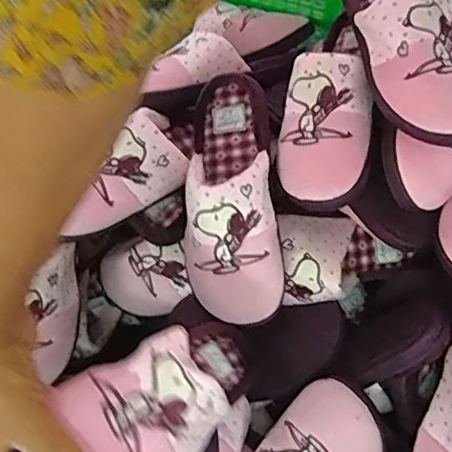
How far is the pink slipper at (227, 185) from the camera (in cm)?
49.8
